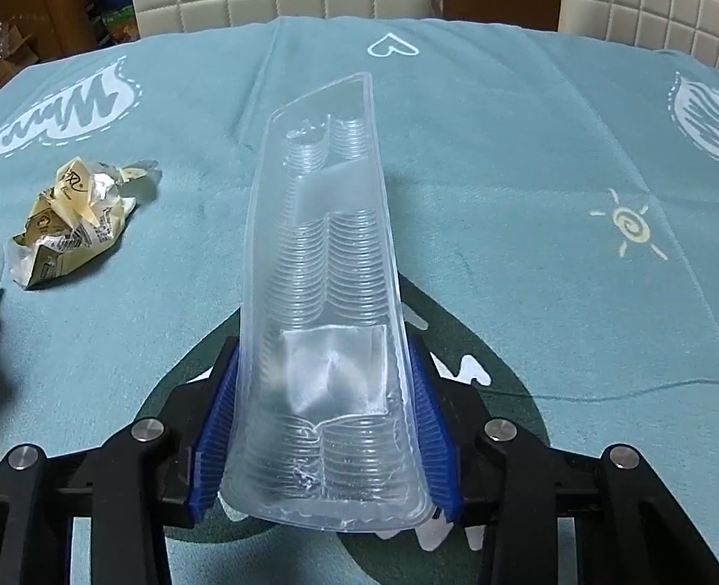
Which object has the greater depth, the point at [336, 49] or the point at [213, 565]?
point at [336, 49]
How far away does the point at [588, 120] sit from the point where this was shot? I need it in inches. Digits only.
10.0
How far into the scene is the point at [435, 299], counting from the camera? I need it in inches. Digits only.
6.8
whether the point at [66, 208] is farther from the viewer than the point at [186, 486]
yes
